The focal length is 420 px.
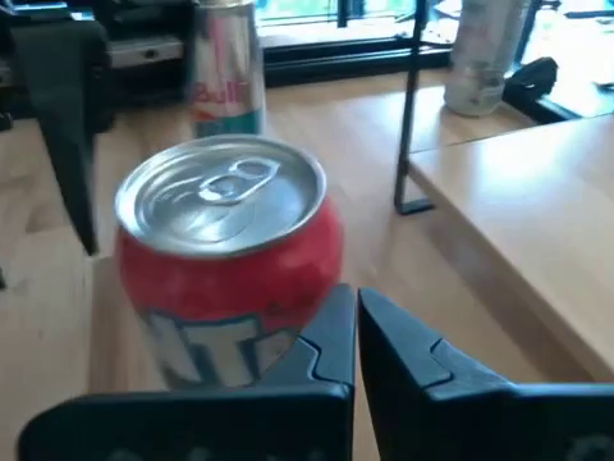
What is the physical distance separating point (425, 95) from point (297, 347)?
0.44 m

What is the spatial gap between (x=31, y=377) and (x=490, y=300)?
245mm

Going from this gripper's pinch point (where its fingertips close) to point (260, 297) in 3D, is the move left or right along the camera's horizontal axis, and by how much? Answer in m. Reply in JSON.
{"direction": "left", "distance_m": 0.028}

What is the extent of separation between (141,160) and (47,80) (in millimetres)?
208

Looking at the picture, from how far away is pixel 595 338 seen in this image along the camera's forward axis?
0.17m

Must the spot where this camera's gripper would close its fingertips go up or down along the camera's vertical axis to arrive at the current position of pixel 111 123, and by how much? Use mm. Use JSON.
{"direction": "up", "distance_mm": 69}

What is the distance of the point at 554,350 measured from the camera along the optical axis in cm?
21.3

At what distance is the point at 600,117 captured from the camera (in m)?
0.32

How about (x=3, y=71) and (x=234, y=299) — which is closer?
(x=234, y=299)

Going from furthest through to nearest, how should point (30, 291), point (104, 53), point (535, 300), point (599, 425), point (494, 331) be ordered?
point (30, 291), point (494, 331), point (535, 300), point (104, 53), point (599, 425)

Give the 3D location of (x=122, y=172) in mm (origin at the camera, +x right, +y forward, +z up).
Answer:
(-147, 336, 46)

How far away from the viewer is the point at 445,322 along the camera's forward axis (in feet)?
0.74

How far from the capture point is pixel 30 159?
0.35 meters

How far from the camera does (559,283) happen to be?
0.623 ft

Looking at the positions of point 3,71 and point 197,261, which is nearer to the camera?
point 197,261

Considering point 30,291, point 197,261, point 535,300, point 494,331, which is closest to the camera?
point 197,261

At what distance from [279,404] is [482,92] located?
1.401ft

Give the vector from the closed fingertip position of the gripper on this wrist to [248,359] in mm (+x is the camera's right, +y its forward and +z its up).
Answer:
(-32, 11, -18)

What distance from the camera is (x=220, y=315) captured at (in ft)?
0.37

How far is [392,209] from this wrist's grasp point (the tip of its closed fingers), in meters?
0.20

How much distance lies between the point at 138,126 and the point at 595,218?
0.37m

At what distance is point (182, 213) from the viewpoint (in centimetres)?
11.8

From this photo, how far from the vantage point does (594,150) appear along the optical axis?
279mm

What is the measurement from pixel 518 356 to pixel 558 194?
101 mm

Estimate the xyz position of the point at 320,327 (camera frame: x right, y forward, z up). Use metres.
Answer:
(0.003, 0.078, -0.018)

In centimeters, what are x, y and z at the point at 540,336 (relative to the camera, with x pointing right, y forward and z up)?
(12.7, 21.9, -5.8)

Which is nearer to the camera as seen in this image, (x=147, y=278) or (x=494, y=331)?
(x=147, y=278)
